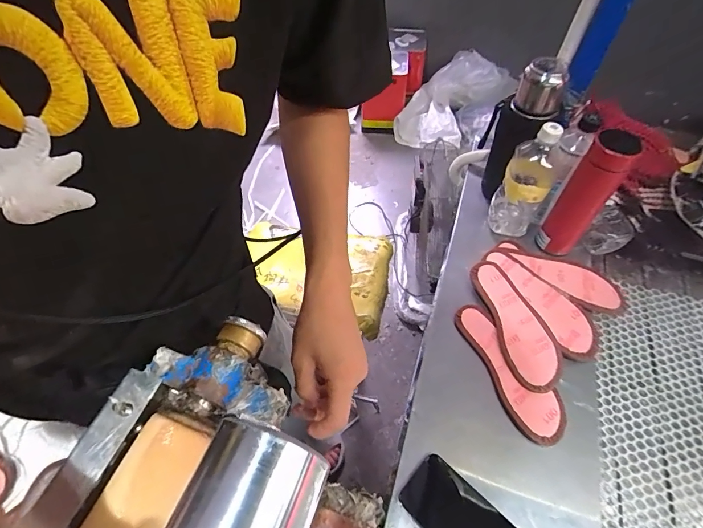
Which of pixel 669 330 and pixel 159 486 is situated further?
pixel 669 330

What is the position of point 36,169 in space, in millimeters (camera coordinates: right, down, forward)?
(-155, -46, 186)

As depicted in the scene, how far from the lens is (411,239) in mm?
1472

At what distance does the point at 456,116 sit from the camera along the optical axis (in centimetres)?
205.2

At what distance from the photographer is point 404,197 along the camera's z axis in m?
1.733

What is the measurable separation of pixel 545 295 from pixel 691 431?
0.264m

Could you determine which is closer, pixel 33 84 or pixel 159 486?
pixel 33 84

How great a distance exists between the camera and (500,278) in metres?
0.627

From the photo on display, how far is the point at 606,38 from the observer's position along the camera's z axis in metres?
0.593

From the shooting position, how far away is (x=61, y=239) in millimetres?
231

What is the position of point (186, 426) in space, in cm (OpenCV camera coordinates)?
(-11.3, 11.1, 25.8)

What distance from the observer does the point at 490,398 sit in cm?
54.1

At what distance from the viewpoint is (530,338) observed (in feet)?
1.869

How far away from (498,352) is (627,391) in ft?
0.669

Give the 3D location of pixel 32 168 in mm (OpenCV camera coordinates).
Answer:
(-156, -47, 184)

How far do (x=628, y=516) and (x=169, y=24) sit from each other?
0.688 meters

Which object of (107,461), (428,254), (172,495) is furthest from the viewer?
(428,254)

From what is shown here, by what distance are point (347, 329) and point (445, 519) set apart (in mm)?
302

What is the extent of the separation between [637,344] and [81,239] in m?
0.741

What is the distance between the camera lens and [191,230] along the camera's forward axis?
31.3cm

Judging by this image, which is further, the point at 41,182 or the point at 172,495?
the point at 172,495

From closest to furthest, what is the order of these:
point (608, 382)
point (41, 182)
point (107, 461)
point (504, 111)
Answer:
point (41, 182), point (107, 461), point (608, 382), point (504, 111)

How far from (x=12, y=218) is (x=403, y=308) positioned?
132.5 cm
